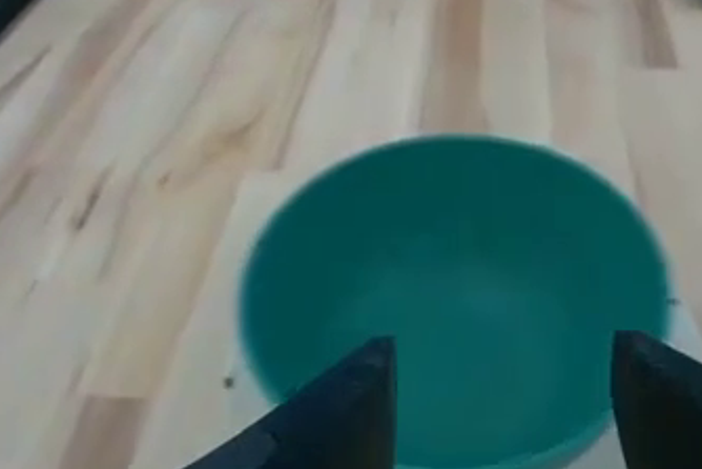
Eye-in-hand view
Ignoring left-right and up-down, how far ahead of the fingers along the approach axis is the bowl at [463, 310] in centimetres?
17.8
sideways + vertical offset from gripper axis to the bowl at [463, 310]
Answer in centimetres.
right: 0.1, then down: 7.5
